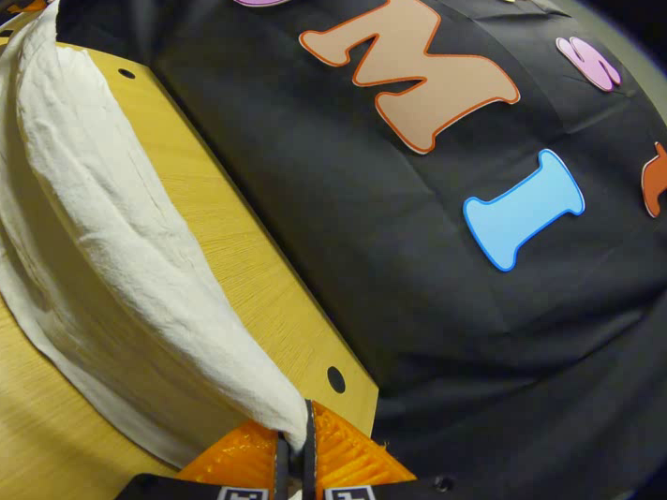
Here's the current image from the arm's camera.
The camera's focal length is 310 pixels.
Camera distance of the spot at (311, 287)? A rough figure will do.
65 centimetres
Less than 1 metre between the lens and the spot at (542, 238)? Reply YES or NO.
YES
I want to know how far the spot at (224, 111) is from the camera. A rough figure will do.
58 centimetres
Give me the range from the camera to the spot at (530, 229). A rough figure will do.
50 centimetres
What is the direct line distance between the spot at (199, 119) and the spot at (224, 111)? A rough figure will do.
8 centimetres
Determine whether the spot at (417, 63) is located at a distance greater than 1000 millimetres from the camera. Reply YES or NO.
NO
